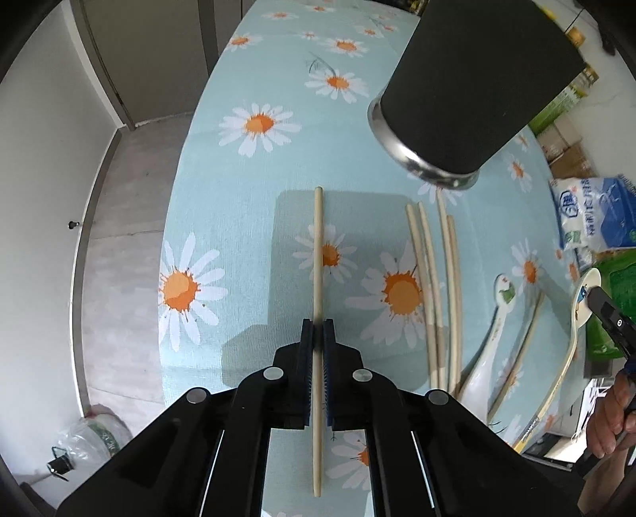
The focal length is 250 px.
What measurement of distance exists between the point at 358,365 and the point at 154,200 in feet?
4.328

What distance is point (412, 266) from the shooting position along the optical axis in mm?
152

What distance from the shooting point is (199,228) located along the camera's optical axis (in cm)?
13.7

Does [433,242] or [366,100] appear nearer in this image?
[433,242]

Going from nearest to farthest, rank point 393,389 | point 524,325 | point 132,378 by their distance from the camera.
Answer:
1. point 393,389
2. point 524,325
3. point 132,378

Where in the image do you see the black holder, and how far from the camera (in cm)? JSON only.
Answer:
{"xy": [473, 84], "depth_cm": 9.0}

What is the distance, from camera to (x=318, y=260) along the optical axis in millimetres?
144

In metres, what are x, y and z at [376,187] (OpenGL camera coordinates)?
(0.040, 0.055, -0.163)

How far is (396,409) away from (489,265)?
16.0 cm

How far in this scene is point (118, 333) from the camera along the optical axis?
0.847 m

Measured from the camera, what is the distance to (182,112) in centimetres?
112.4

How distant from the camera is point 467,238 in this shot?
0.546ft

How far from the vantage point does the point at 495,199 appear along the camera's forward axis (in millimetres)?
185

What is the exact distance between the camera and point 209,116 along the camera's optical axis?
0.159 m

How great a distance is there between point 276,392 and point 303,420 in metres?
0.014

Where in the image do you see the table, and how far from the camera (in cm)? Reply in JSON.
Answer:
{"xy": [223, 191], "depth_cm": 14.5}

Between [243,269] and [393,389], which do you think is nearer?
[393,389]

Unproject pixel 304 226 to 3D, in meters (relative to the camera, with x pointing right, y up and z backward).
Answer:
(-0.009, 0.024, -0.148)

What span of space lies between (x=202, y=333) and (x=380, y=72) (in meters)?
0.302

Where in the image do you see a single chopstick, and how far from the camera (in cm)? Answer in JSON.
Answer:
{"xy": [318, 247], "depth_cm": 14.6}
